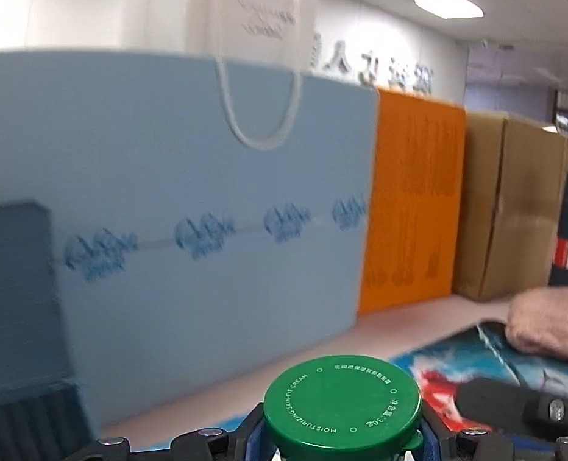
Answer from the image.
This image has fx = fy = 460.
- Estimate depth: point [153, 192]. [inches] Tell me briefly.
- The distance between the lens and point [153, 192] is 12.4 in.
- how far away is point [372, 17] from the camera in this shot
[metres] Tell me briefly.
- Measured from the camera, point [372, 17] is 4.922 m away.
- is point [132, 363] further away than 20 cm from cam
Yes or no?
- yes
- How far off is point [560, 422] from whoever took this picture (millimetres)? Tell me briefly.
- The z-distance from the camera to point [560, 422] is 117 mm.
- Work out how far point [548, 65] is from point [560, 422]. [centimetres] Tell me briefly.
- A string stretched from point [548, 65] to point [560, 422] would measure 637.0 cm.
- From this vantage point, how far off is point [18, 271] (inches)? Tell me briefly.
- Measured from the camera, point [18, 271] is 8.5 in away.
